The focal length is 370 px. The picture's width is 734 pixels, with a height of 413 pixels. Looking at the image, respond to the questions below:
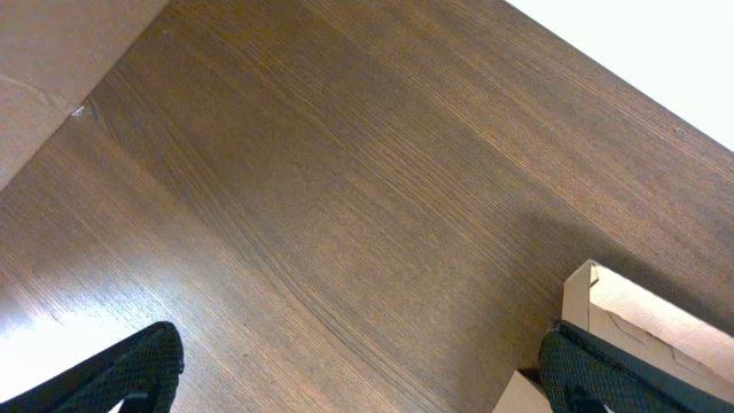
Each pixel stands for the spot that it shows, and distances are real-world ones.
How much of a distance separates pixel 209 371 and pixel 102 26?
41.7cm

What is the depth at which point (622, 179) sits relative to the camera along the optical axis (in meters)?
0.395

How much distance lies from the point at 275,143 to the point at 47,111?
28.1cm

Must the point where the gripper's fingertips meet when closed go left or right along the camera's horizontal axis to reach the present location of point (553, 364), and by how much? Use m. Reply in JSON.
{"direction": "right", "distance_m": 0.046}

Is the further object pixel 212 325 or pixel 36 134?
pixel 36 134

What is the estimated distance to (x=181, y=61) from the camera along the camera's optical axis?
464 mm

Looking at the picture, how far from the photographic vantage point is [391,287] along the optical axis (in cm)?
40.2

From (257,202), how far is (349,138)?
0.129 meters

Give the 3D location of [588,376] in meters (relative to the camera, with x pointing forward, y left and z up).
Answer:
(0.076, -0.045, -0.035)

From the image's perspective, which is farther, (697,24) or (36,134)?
(36,134)

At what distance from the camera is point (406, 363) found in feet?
1.278

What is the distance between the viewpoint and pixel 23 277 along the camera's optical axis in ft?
1.456

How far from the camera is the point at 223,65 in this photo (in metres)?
0.458

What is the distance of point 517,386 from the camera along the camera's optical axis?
371 mm

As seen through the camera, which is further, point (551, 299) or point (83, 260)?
point (83, 260)

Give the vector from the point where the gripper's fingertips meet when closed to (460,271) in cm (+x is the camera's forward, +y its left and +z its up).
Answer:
(30.2, -9.9, -3.4)

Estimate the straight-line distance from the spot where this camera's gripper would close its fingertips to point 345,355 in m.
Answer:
0.326

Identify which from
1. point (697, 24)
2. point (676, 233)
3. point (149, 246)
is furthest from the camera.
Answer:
point (149, 246)

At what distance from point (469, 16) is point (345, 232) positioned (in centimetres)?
29.2

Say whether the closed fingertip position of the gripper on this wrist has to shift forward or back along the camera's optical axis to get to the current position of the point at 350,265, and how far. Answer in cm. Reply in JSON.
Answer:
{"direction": "forward", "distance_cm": 31.4}

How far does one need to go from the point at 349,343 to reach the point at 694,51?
43.2 centimetres

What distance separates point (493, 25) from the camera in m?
0.433

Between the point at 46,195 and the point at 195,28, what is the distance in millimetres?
279

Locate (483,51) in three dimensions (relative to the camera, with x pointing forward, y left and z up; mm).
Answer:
(430, -133, 181)

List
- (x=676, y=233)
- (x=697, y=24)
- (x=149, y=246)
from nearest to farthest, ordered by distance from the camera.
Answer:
(x=697, y=24) → (x=676, y=233) → (x=149, y=246)

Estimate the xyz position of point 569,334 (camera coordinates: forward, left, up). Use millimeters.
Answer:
(84, -45, -29)

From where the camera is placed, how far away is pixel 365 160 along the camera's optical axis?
1.392ft
